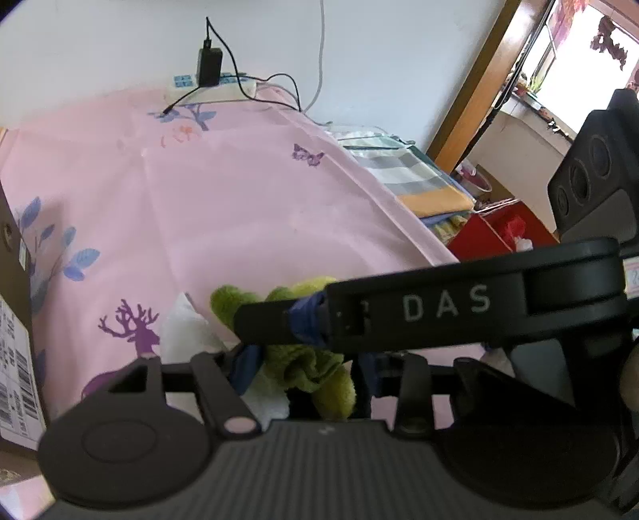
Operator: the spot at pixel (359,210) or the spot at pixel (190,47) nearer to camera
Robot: The spot at pixel (359,210)
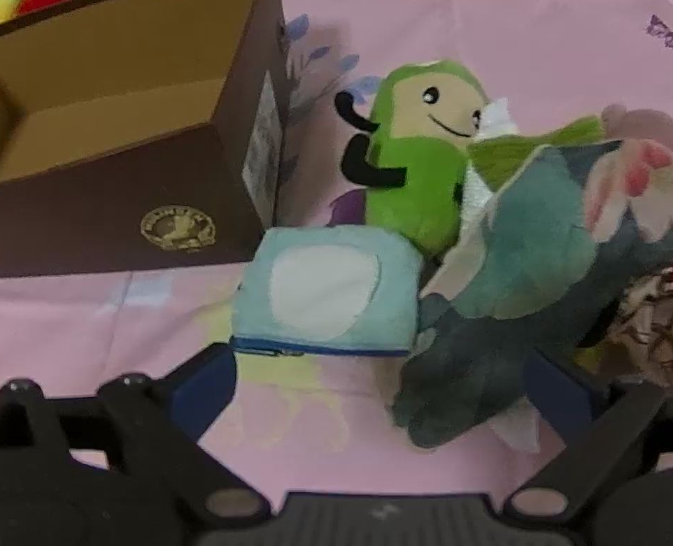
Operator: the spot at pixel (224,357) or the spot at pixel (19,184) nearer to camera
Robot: The spot at pixel (224,357)
